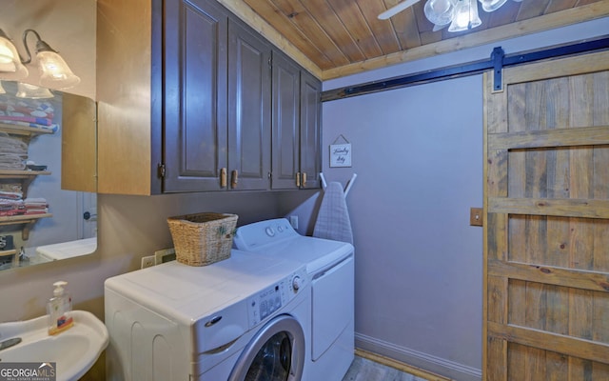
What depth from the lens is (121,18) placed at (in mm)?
1097

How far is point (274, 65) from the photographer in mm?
1640

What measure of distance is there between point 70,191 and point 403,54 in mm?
2215

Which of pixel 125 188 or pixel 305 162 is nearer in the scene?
pixel 125 188

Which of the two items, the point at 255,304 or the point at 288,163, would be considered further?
the point at 288,163

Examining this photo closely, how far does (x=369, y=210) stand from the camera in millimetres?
2051

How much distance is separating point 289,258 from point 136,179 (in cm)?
88

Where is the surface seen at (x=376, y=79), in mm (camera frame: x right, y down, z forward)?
(577, -890, 2014)

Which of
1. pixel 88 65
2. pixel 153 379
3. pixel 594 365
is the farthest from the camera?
pixel 594 365

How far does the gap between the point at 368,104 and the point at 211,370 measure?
1.96m

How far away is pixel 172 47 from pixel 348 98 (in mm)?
1431

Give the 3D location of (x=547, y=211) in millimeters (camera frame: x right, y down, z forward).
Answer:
(1461, 129, 1508)

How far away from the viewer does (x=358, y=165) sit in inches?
82.4

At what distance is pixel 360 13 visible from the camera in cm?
150

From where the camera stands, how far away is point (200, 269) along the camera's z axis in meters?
1.24

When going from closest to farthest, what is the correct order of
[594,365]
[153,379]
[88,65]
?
[153,379] < [88,65] < [594,365]

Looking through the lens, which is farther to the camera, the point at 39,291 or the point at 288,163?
the point at 288,163

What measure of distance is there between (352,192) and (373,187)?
19 cm

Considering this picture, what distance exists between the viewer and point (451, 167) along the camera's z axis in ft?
5.76

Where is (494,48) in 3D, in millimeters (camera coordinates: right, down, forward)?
(1232, -924, 1629)

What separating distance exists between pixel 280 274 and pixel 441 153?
141cm

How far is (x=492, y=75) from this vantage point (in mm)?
1629

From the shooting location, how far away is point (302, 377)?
1.25 meters
